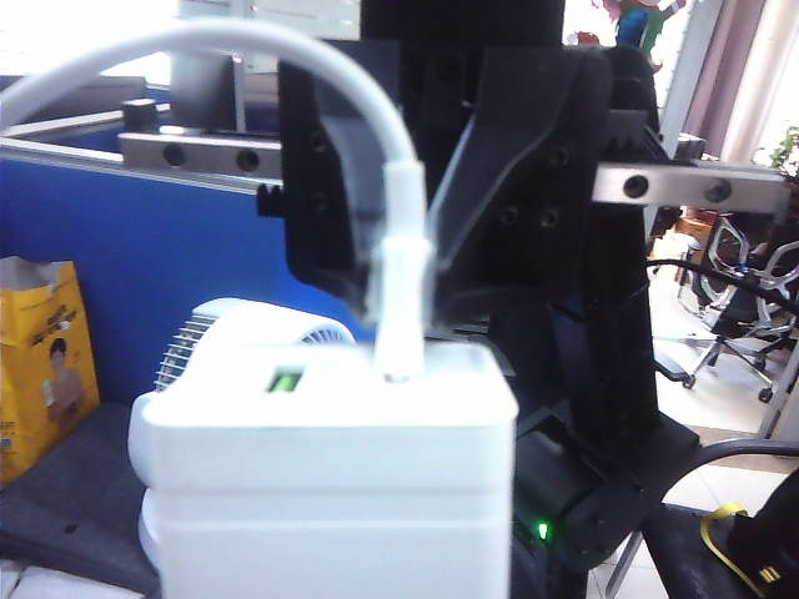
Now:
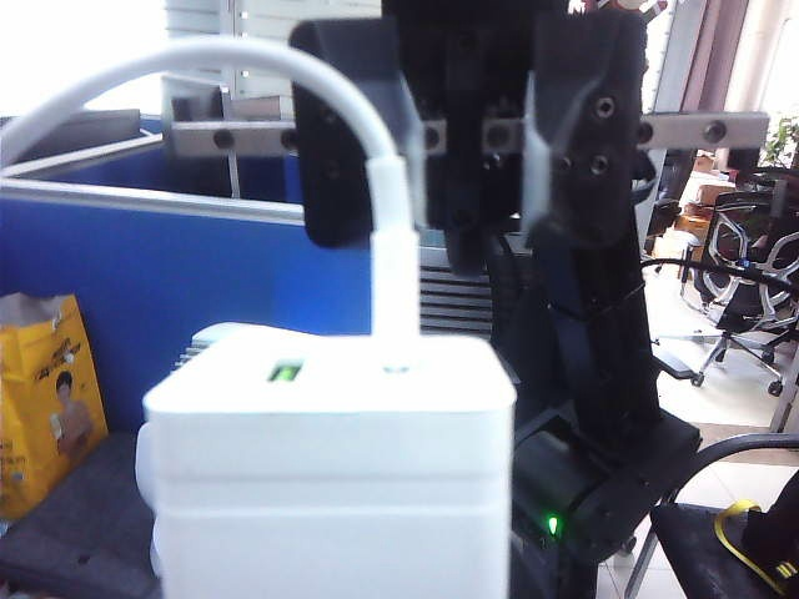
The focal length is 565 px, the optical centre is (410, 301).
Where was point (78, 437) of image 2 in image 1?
[69, 405]
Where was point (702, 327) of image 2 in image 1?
[696, 330]
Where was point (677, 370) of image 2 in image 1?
[672, 371]
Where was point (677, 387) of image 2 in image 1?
[669, 387]
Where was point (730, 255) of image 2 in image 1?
[730, 260]
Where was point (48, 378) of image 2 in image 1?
[41, 344]
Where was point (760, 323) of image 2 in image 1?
[755, 330]
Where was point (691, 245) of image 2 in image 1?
[691, 248]
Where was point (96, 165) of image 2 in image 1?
[100, 130]
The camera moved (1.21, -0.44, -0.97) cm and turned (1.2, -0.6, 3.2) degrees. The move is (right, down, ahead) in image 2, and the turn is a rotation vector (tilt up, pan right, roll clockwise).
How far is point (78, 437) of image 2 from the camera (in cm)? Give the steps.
Same point in image 1: (69, 405)
Lens distortion: small
Corrected for the turn = (69, 405) rotated by (-1.2, 0.6, -3.2) degrees = (82, 435)
Parallax in x = 82 - 78 = 4 px, too small to triangulate
Depth ~ 82.3 cm
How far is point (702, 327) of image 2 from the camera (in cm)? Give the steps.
Same point in image 1: (696, 330)
Lens distortion: small
Corrected for the turn = (696, 330) rotated by (-1.2, 0.6, -3.2) degrees = (705, 326)
Parallax in x = 705 - 702 = 3 px, too small to triangulate
Depth ~ 295.5 cm
